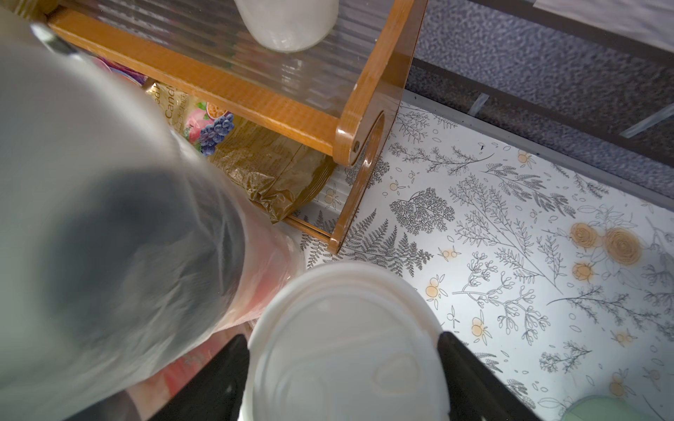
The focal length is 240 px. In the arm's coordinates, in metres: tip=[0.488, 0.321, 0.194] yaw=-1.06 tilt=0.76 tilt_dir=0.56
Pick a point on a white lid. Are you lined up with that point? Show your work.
White lid: pixel (345, 360)
Going straight down, the gripper lands at: (341, 346)
Gap right in the picture ≈ 0.002 m
Gap up in the picture ≈ -0.002 m
Picture right, in the arm's axes = (cos(yaw), sin(yaw)) = (cos(-1.06), sin(-1.06)) = (0.489, -0.872)
Picture up, in the arm's axes = (-sin(yaw), cos(yaw)) = (0.872, 0.489)
Move = gap right · picture right + gap up · picture up = 0.002 · (0.489, -0.872) + (-0.002) · (0.872, 0.489) = (-0.001, -0.003) m
Target = tip + move = (0.488, 0.321) + (-0.001, -0.003) = (0.487, 0.318) m
Length of the move = √((-0.001)² + (-0.003)²) = 0.003 m
Lined up (within 0.02 m)? 0.003 < 0.02, so yes
